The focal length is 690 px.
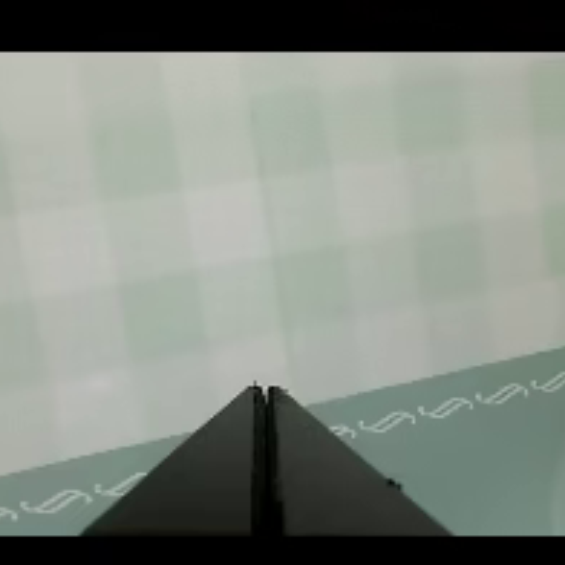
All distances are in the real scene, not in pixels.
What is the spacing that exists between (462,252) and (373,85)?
102 mm

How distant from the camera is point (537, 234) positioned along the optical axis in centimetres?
39.3

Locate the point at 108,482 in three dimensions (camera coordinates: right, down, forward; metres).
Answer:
(-0.086, 0.099, 0.338)

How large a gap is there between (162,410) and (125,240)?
3.40 inches

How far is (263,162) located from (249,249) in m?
0.044

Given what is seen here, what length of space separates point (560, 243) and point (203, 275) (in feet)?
0.672

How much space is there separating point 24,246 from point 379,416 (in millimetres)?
201

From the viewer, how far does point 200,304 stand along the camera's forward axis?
13.66 inches

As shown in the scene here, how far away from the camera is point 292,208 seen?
357mm

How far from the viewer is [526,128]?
0.389 m

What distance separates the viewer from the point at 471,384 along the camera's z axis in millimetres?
385

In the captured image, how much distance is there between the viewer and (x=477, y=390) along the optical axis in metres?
0.386

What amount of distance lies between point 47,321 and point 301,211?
0.137 meters

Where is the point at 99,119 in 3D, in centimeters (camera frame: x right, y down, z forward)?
(-8.7, -7.8, 33.2)

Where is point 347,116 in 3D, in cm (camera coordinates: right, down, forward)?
(3.4, -8.6, 36.3)

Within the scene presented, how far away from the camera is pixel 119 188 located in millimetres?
336

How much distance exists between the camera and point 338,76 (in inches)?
14.19

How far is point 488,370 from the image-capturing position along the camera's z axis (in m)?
0.388
